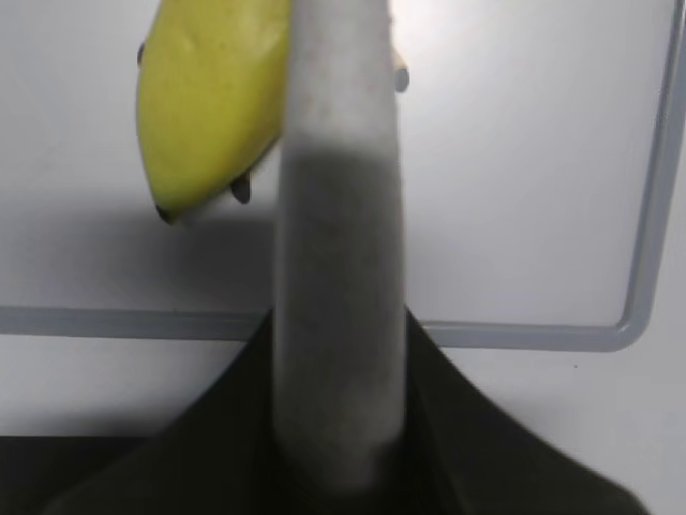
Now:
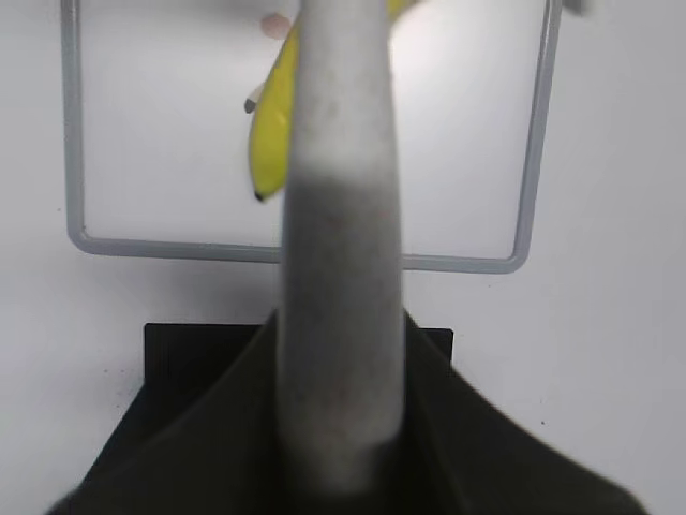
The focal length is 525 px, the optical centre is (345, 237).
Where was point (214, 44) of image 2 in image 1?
out of view
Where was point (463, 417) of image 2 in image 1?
on the gripper
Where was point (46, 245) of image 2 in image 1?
out of view
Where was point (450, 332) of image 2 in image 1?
hidden
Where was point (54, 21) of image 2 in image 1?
out of view
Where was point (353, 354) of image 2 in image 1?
moved
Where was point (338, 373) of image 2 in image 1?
moved
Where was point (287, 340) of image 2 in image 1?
on the gripper
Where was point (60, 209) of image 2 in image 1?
out of view
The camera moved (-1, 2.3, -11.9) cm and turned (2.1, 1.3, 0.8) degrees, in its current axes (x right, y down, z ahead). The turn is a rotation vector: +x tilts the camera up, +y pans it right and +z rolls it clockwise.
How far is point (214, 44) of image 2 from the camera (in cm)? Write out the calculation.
Same point in image 1: out of view, so can't triangulate
Estimated depth ≈ 23.9 cm
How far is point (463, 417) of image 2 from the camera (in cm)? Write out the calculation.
Same point in image 1: it moves with the camera, so can't triangulate
Estimated depth ≈ 7.5 cm
